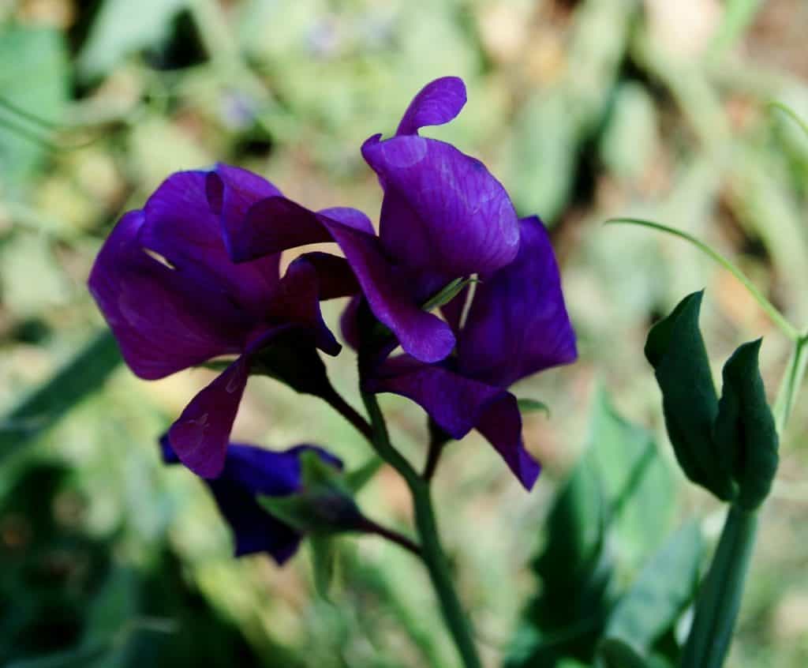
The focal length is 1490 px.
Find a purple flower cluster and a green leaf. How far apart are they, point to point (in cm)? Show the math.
Purple flower cluster: pixel (389, 279), depth ≈ 21.7 cm
Green leaf: pixel (570, 576), depth ≈ 31.1 cm
Difference in the image plane ≈ 6.9 cm
Depth difference = 31.1 - 21.7 = 9.4 cm
Straight-line distance = √(difference in the image plane² + depth difference²) = √(6.9² + 9.4²) = 11.7 cm
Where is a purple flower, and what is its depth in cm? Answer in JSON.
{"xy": [212, 303], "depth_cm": 22.2}
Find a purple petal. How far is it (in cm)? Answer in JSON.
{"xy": [361, 260], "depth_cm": 21.0}
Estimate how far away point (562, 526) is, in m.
0.317
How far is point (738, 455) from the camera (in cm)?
23.0
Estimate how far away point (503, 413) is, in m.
0.219
